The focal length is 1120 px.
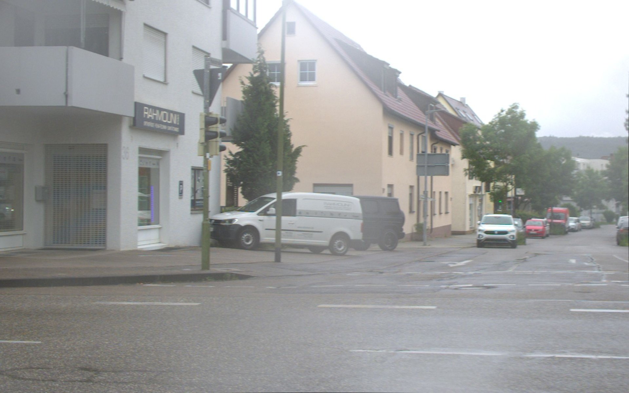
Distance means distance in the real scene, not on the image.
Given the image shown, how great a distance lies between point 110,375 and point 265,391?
147cm

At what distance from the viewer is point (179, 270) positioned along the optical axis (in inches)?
827

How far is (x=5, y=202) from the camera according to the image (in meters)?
26.9

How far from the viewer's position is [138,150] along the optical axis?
2720 centimetres

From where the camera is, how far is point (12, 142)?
25505 mm

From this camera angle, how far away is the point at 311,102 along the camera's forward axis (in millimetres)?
52707

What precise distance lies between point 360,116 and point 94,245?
1050 inches

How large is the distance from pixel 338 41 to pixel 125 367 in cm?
4381

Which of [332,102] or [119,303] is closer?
[119,303]

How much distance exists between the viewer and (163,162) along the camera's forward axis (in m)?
29.7

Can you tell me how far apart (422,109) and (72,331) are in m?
51.6

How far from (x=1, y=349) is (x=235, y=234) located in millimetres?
22090

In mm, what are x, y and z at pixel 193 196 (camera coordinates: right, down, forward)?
(-3352, 94, 31529)

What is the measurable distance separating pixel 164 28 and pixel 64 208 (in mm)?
5486

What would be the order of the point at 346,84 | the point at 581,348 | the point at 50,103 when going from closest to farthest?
the point at 581,348 < the point at 50,103 < the point at 346,84

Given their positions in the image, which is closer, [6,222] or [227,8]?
[6,222]

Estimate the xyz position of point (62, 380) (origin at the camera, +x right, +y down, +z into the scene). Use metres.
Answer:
(-1.94, 1.45, 8.71)

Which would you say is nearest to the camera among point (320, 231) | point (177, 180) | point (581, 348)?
point (581, 348)

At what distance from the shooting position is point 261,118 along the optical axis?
35.9m

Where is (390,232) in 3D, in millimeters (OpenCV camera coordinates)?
(2808, 1419, 40653)

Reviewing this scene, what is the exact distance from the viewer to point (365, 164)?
5210 cm

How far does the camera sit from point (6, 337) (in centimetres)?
1123

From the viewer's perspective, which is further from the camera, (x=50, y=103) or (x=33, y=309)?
(x=50, y=103)
